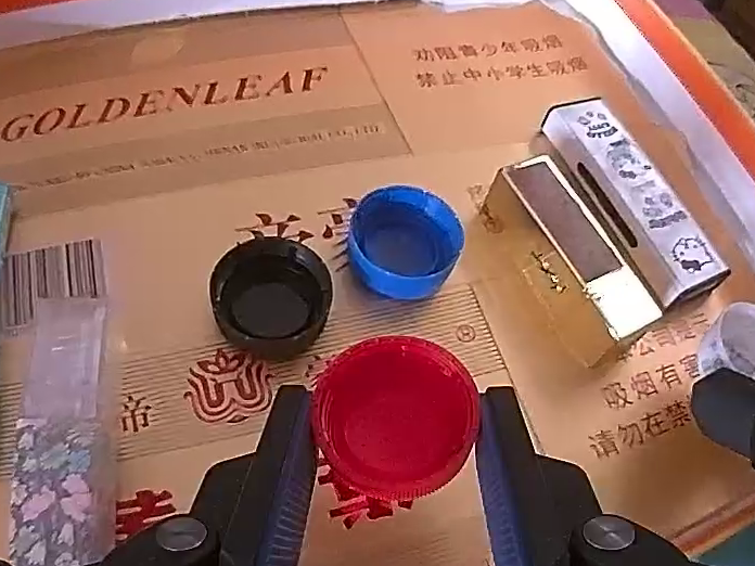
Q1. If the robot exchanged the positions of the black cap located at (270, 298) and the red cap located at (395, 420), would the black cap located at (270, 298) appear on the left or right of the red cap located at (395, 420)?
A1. Right.

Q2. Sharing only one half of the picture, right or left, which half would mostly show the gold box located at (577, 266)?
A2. Right.

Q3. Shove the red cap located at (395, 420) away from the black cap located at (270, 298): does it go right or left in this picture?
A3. Right.

